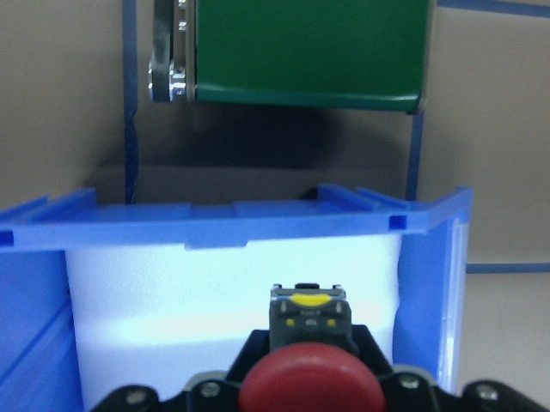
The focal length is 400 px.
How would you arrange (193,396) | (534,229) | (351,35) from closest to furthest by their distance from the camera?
(193,396)
(351,35)
(534,229)

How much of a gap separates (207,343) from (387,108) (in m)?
0.225

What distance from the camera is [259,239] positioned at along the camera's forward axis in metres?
0.199

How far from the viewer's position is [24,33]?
288 mm

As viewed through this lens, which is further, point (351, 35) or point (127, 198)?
point (127, 198)

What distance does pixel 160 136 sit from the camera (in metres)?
0.315

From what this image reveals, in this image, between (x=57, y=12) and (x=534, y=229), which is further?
(x=534, y=229)

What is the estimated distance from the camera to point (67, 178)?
308mm

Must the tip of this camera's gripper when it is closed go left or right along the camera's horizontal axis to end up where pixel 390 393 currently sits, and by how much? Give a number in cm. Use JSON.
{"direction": "right", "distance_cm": 1.9}

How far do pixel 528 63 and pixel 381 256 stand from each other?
0.219 m

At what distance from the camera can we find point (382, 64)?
261mm

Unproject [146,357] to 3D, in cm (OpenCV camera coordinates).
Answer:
(-10.2, 11.9, 31.3)

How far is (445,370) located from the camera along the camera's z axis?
304mm

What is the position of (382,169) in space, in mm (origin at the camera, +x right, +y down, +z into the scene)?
(93, -32, 349)

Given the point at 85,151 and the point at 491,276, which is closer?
the point at 85,151

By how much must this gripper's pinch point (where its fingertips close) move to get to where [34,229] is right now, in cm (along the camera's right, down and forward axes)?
(-12.1, -4.7, 2.0)

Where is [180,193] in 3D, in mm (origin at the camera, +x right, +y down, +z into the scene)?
(-78, -10, 324)

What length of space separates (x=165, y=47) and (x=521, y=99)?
311 mm

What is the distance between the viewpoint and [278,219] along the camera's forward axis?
0.199m

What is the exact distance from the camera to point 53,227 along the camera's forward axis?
18.1 centimetres

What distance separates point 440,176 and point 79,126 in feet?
0.997

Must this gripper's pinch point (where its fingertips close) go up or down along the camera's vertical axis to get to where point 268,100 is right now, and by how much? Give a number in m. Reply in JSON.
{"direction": "up", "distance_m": 0.125}

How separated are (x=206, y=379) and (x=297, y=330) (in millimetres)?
35

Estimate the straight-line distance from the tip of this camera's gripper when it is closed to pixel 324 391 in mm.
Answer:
52

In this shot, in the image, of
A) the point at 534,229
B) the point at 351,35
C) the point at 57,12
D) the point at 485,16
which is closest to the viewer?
the point at 351,35

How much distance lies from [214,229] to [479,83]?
28.7cm

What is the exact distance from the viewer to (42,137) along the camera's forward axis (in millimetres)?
301
